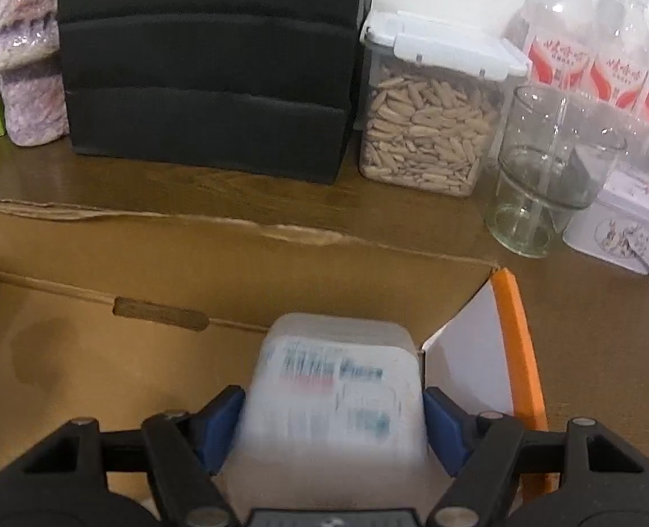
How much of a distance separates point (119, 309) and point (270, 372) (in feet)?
0.434

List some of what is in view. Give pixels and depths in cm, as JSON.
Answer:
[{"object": "translucent cotton-swab box", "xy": [333, 396], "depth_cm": 12.2}]

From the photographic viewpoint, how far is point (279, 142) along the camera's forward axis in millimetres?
311

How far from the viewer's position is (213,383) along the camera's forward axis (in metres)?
0.195

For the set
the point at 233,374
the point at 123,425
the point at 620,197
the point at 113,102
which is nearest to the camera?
the point at 123,425

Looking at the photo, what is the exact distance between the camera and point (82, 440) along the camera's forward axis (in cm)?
7.4

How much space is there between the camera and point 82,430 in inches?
3.07

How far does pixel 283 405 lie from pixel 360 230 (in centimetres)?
19.3

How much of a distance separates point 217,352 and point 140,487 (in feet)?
0.264

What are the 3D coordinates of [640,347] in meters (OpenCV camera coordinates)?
(0.224, 0.055, 0.235)

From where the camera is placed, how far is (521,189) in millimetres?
266

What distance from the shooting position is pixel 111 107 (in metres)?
0.311

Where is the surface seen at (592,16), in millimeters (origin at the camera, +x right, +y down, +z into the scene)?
(219, -212, 255)

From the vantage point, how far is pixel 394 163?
1.049 ft

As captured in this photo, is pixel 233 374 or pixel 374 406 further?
pixel 233 374

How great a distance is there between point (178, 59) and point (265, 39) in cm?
7.1

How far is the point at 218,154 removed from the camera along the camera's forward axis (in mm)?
325
